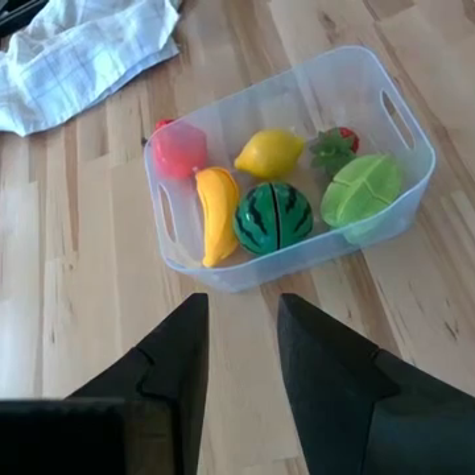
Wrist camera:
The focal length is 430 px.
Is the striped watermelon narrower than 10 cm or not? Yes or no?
Yes
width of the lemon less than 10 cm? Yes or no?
Yes
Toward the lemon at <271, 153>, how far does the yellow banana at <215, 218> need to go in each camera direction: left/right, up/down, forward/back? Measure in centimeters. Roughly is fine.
Right 5 cm, then up 5 cm, then forward 1 cm
